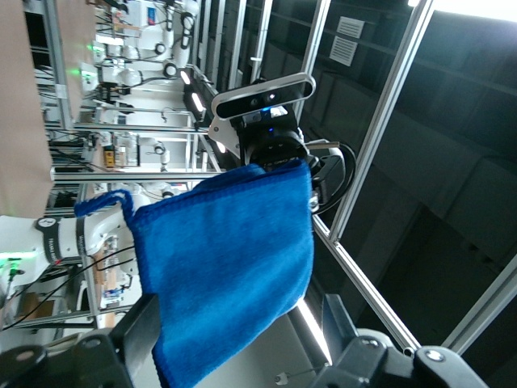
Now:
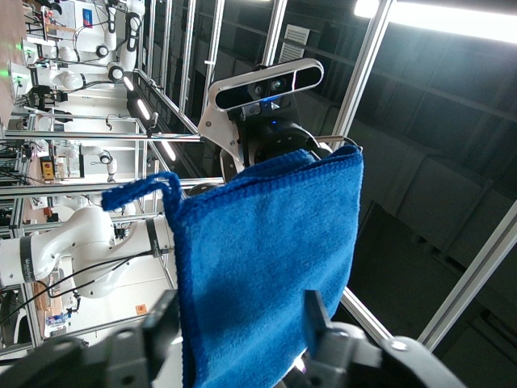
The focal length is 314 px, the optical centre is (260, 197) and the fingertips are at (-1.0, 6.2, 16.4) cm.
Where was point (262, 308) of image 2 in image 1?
[209, 290]
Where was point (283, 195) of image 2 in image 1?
[226, 202]
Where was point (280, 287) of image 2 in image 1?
[228, 274]
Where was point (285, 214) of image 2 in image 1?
[230, 217]
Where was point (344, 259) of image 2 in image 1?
[300, 255]
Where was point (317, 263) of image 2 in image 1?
[264, 257]
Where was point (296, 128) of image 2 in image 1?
[288, 136]
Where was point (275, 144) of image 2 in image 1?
[266, 150]
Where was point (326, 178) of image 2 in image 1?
[267, 188]
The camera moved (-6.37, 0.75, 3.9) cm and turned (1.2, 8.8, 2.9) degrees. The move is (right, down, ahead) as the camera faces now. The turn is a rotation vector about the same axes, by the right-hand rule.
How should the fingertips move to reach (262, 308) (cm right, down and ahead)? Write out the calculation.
Same point in image 1: (209, 290)
Lens distortion: small
Without the rotation = (209, 290) rotated by (-1.2, -8.8, -2.9) degrees = (163, 305)
Parallax in x = 163 - 262 = -99 px
Pixels from centre = 163 - 260 = -97 px
Depth = (focal length × move right - pixels from centre × move ahead) / parallax = (314 × (-6.37) - (-97) × 3.9) / (-99) = (-2000.18 - (-378.3)) / (-99) = -1621.88 / (-99) = 16.4 cm
Right of the camera = (x - centre x) × depth / focal length = (262 - 260) × 16.4 / 314 = 0.1 cm
Down from the camera = (y - centre y) × depth / focal length = (308 - 197) × 16.4 / 314 = 5.8 cm
Offset = (right, down, depth) - fingertips = (0.1, 5.8, 16.4) - (-1.0, 6.2, 16.4) = (1.1, -0.4, 0.0) cm
If I closed now, would that point be between the fingertips? yes
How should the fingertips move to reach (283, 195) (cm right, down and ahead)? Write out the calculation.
Same point in image 1: (226, 202)
Lens distortion: small
Without the rotation = (226, 202) rotated by (-1.2, -8.8, -2.9) degrees = (176, 212)
Parallax in x = 176 - 283 = -107 px
Pixels from centre = 176 - 260 = -84 px
Depth = (focal length × move right - pixels from centre × move ahead) / parallax = (314 × (-6.37) - (-84) × 3.9) / (-107) = (-2000.18 - (-327.6)) / (-107) = -1672.58 / (-107) = 15.6 cm
Right of the camera = (x - centre x) × depth / focal length = (283 - 260) × 15.6 / 314 = 1.1 cm
Down from the camera = (y - centre y) × depth / focal length = (195 - 197) × 15.6 / 314 = -0.1 cm
Offset = (right, down, depth) - fingertips = (1.1, -0.1, 15.6) - (-1.0, 6.2, 16.4) = (2.1, -6.3, -0.8) cm
If I closed now, would that point be between the fingertips? no
